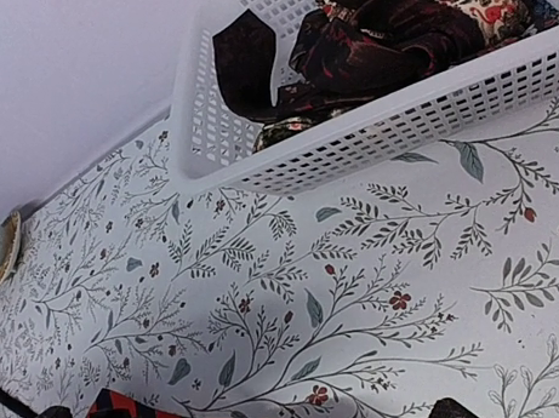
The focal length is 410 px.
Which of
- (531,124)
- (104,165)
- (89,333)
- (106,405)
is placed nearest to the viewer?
(531,124)

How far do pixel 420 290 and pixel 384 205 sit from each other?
7.3 centimetres

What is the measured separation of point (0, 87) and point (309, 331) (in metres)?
0.553

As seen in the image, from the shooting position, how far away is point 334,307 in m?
0.302

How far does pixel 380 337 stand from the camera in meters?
0.272

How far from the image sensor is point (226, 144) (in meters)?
0.347

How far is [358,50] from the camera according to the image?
0.232 metres

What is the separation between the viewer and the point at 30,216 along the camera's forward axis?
0.790 metres

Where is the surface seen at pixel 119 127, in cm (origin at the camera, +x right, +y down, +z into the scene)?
(-25.2, -13.0, 61.4)

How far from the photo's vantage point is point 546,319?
21.1 cm

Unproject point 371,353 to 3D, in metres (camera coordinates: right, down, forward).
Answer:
(0.065, 0.099, 0.271)

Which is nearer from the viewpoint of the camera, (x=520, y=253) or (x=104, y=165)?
(x=520, y=253)

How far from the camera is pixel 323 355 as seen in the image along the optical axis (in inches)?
11.44

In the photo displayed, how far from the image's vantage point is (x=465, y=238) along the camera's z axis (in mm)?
263

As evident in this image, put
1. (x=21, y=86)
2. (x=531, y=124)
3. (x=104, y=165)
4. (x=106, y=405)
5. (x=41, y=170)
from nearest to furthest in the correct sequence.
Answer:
(x=531, y=124) → (x=106, y=405) → (x=21, y=86) → (x=104, y=165) → (x=41, y=170)

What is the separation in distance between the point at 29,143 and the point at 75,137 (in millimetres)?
92

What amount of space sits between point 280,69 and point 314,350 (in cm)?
28.2

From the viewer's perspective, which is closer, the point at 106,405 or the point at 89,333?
the point at 106,405

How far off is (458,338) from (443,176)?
0.117m

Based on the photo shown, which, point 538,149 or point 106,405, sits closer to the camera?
point 538,149

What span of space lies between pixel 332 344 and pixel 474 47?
0.748 feet

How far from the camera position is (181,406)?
1.135 feet

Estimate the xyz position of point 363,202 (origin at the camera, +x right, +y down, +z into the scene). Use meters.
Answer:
(0.066, -0.005, 0.322)
